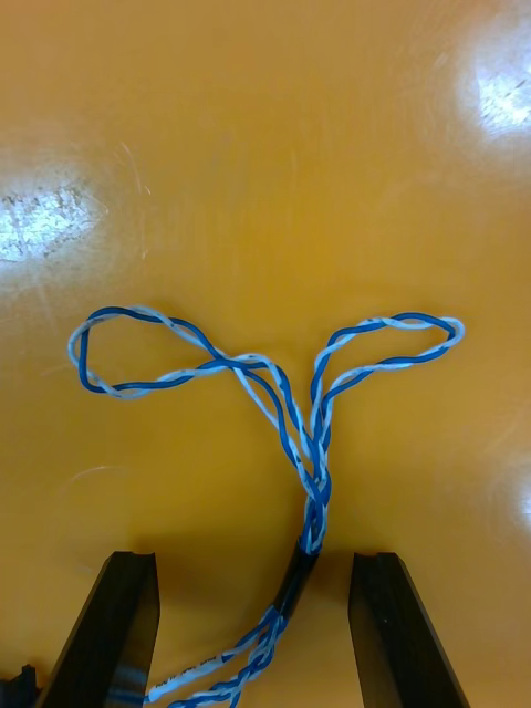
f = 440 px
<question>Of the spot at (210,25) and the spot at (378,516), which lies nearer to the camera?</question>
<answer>spot at (210,25)</answer>
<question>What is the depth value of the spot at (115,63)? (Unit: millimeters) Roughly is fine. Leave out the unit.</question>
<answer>87</answer>
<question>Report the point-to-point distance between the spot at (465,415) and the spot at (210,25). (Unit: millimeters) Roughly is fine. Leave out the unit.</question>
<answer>99</answer>
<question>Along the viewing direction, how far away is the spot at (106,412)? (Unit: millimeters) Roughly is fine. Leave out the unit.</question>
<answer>104</answer>
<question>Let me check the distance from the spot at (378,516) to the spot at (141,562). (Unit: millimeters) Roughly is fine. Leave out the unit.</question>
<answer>58</answer>
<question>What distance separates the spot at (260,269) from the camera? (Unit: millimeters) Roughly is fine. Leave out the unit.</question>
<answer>95</answer>
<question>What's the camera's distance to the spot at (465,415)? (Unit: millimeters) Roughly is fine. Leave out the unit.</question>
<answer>101</answer>
